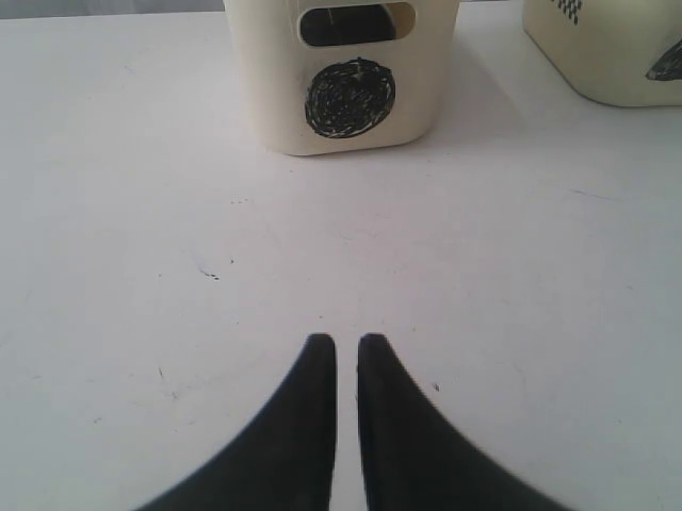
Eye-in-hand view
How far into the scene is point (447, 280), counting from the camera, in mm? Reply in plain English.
From the viewpoint of this photo, point (447, 280) is 316 mm away.
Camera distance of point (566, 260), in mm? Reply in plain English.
From where the picture was taken, point (566, 260) is about 330 mm away.
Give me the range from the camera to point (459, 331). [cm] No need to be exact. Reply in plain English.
In camera coordinates, point (459, 331) has a depth of 29 cm.
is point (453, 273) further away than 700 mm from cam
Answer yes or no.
No.
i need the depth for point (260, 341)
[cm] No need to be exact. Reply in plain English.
Point (260, 341) lies at roughly 28 cm from the camera.
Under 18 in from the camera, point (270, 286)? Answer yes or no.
Yes.
